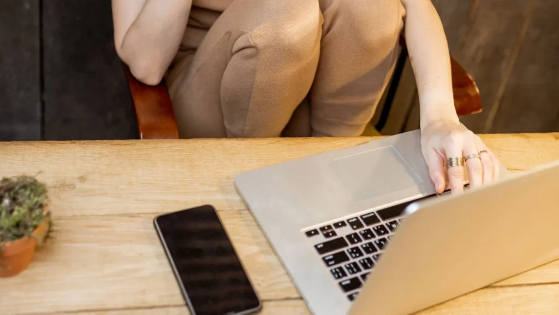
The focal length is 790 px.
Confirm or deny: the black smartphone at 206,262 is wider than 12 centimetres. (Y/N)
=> N
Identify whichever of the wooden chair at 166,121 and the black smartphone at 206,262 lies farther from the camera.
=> The wooden chair
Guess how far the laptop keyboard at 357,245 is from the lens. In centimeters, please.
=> Approximately 93.4 centimetres
